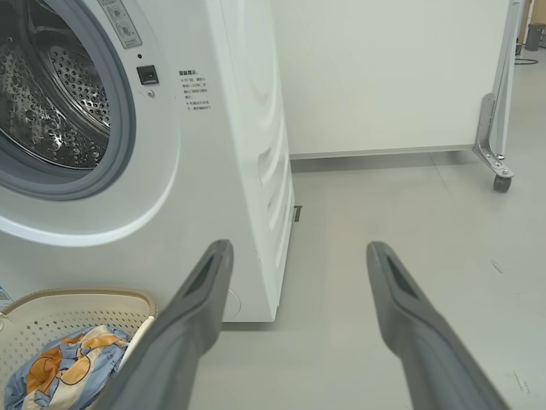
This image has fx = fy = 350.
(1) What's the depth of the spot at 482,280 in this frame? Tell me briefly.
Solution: The spot at 482,280 sits 60.3 centimeters from the camera.
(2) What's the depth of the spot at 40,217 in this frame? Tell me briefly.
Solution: The spot at 40,217 sits 51.0 centimeters from the camera.
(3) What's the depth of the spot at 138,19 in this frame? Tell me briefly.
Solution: The spot at 138,19 sits 34.9 centimeters from the camera.
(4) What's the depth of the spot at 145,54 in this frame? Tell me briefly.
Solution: The spot at 145,54 sits 37.0 centimeters from the camera.
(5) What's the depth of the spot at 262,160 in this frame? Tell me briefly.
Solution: The spot at 262,160 sits 52.8 centimeters from the camera.
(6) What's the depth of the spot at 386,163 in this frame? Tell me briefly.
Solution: The spot at 386,163 sits 103.7 centimeters from the camera.
